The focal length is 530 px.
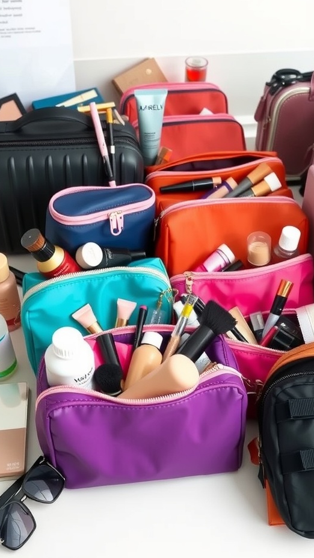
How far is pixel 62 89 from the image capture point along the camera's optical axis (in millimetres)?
875

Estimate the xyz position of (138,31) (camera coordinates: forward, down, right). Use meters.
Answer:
(0.89, -0.41, -0.03)

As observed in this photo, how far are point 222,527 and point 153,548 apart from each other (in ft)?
0.24

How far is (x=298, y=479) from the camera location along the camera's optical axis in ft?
1.66

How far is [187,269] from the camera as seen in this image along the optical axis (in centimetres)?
71

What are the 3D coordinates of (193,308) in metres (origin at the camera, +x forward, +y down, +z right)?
(0.63, 0.03, 0.04)

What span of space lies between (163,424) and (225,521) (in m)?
0.13

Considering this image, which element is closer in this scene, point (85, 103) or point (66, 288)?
point (66, 288)

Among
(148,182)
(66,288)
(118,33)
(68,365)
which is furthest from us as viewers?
(118,33)

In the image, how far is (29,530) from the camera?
532 millimetres

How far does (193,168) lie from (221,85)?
30 centimetres

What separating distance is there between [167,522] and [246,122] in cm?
75

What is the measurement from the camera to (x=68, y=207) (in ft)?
2.10

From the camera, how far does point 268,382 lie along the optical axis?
21.9 inches

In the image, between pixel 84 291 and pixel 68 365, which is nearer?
pixel 68 365

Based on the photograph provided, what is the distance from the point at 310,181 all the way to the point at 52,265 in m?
0.36

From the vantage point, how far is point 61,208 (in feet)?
2.10

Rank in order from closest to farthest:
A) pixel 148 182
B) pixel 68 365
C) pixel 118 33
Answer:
pixel 68 365 < pixel 148 182 < pixel 118 33

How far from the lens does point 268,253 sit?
687 millimetres

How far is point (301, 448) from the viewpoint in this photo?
1.67ft

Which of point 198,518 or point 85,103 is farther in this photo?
point 85,103

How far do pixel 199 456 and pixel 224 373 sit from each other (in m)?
0.10

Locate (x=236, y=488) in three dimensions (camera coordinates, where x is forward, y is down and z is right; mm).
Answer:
(578, 228, 86)
